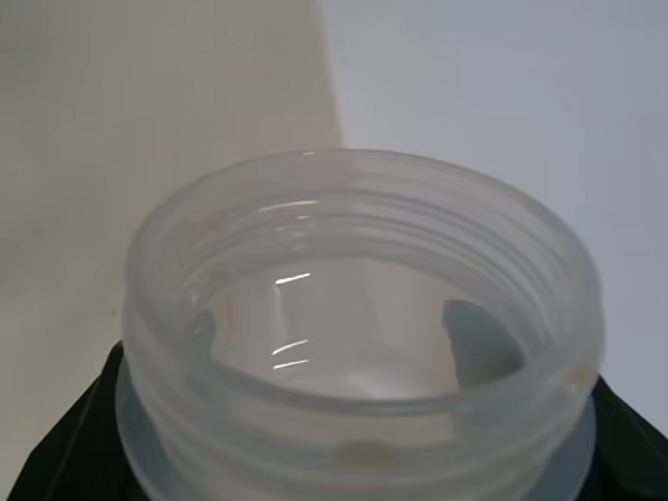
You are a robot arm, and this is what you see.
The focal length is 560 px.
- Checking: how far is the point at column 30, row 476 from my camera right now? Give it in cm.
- 5.8 centimetres
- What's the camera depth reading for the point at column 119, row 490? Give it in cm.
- 5.7 centimetres
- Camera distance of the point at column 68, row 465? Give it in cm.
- 5.9 centimetres
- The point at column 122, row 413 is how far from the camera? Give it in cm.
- 6.5 centimetres
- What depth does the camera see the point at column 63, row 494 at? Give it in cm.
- 5.7 centimetres
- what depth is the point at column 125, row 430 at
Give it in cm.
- 6.4 centimetres
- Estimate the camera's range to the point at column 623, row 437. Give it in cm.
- 6.8 centimetres
